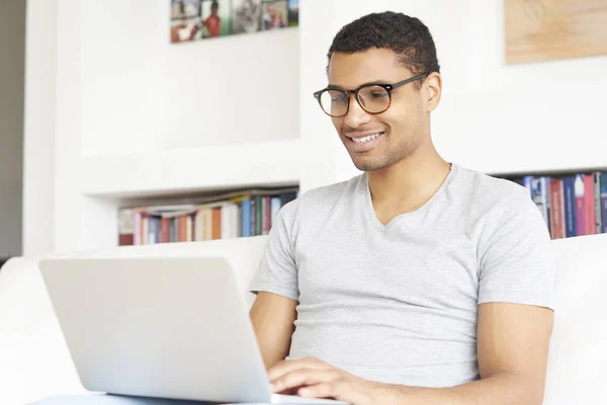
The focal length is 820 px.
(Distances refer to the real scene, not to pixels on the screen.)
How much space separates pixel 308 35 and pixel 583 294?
1426 millimetres

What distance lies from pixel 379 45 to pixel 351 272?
0.45 metres

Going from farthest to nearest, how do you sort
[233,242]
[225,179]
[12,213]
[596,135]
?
[12,213], [225,179], [596,135], [233,242]

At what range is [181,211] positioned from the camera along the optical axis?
9.68ft

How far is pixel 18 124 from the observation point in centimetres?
396

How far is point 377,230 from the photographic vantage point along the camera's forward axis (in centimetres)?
159

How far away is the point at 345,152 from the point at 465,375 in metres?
1.23

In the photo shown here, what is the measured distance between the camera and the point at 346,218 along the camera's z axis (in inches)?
65.5

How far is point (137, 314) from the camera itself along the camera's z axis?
114 centimetres

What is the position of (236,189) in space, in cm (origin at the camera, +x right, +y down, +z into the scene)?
(-24, -4, 287)

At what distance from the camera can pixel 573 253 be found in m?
1.51

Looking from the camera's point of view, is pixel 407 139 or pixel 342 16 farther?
pixel 342 16

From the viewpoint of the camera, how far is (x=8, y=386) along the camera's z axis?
1791 mm

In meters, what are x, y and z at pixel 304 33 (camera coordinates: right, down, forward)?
(0.00, -0.54, 2.61)

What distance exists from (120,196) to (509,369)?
2.01m

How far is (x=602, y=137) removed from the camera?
7.48 ft

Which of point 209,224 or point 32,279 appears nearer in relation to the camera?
point 32,279

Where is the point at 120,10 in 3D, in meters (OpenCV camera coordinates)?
(-0.70, -0.74, 3.15)

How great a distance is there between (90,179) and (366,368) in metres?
1.77

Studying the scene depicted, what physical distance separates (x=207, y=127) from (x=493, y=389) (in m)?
2.03

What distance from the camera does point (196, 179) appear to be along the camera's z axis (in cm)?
276

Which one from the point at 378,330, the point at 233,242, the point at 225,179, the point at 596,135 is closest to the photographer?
the point at 378,330

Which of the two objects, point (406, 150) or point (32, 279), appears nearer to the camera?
point (406, 150)
